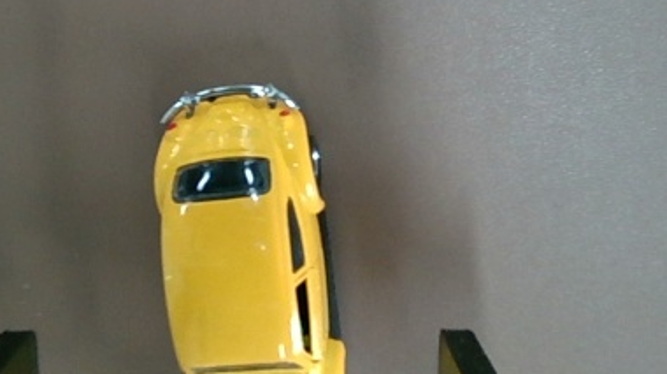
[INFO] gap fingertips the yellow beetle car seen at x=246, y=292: 1.3 cm
